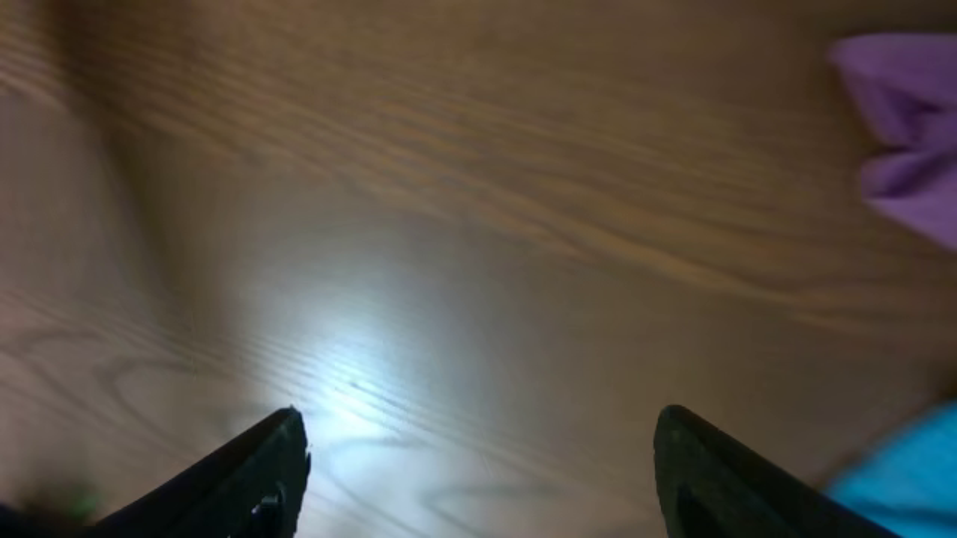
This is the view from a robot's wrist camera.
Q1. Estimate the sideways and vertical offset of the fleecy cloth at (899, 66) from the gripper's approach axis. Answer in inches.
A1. Shift 10.4in right and 2.4in up.

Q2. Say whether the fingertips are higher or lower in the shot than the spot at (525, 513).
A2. In the shot, the fingertips appear higher than the spot at (525, 513).

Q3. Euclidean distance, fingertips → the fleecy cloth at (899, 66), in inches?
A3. My estimate: 14.6in.

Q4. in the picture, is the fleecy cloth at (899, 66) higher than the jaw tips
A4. Yes.

